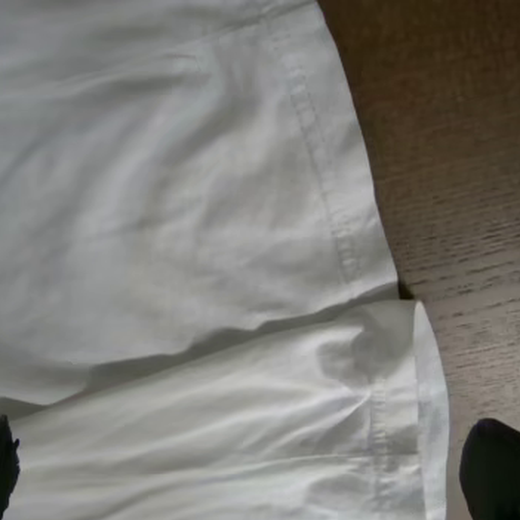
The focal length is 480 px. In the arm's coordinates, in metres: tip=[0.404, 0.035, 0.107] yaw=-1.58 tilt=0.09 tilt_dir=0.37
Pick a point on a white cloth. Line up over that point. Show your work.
White cloth: pixel (76, 227)
Where the gripper would land: (249, 255)
Offset right in the picture ≈ -0.073 m
Offset up in the picture ≈ 0.011 m
Picture right, in the arm's axes = (cos(yaw), sin(yaw)) = (cos(-1.58), sin(-1.58)) = (-0.009, -1.000)
Picture up, in the arm's axes = (-sin(yaw), cos(yaw)) = (1.000, -0.009)
Move = offset right × picture right + offset up × picture up = -0.073 × (-0.009, -1.000) + 0.011 × (1.000, -0.009) = (0.012, 0.073) m
Goal = tip + move = (0.404, 0.035) + (0.012, 0.073) = (0.416, 0.108) m
Length of the move = √(0.012² + 0.073²) = 0.074 m
Lined up before moving (within 0.02 m)? 0.074 ≥ 0.02, so no
